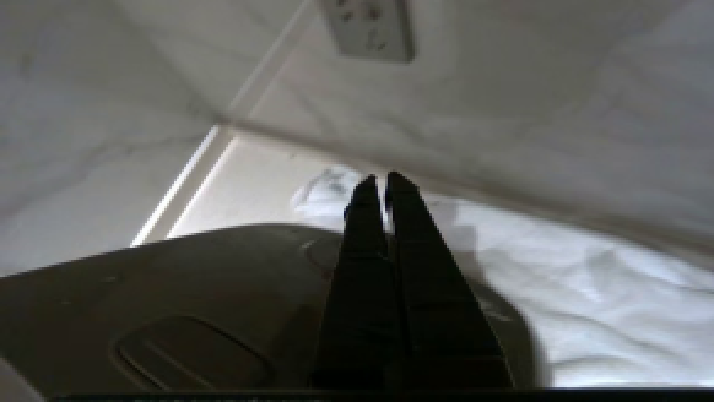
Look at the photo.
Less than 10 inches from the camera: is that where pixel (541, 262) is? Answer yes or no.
no

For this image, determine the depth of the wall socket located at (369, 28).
14.3 inches

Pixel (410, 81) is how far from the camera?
15.9 inches

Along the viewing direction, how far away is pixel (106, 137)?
22.2 inches

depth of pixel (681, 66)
10.2 inches

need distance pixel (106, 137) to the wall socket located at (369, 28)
18.1 inches

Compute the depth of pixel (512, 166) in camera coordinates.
18.1 inches

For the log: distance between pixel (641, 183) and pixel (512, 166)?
5.2 inches

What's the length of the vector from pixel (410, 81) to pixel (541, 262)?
11.4 inches

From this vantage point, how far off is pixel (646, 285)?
16.6 inches

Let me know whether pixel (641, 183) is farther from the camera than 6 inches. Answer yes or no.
yes

